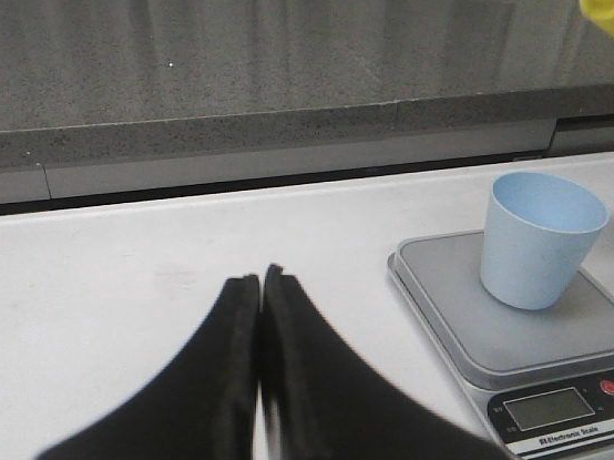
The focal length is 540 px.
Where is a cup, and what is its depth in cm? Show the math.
Location: (563, 215)
Edges: (493, 295), (564, 179)
Span in pixels = √((564 - 493)² + (295 - 179)²) = 136 px
True span ≈ 9.9 cm
Distance from the camera = focal length × true span / span in pixels = 540 × 9.9 / 136 = 39.3 cm
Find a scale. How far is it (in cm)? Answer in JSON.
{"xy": [533, 370], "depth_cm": 36.5}
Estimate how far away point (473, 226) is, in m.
0.557
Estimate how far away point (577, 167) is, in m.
0.643
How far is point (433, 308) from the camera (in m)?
0.413
